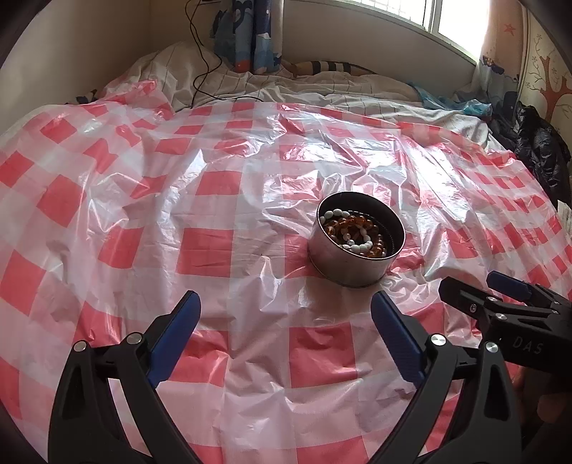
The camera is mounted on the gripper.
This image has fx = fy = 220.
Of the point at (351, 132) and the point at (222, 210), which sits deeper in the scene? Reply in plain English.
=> The point at (351, 132) sits farther back.
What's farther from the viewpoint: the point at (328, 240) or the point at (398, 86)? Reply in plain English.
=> Probably the point at (398, 86).
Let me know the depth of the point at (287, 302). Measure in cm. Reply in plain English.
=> Looks like 19.2 cm.
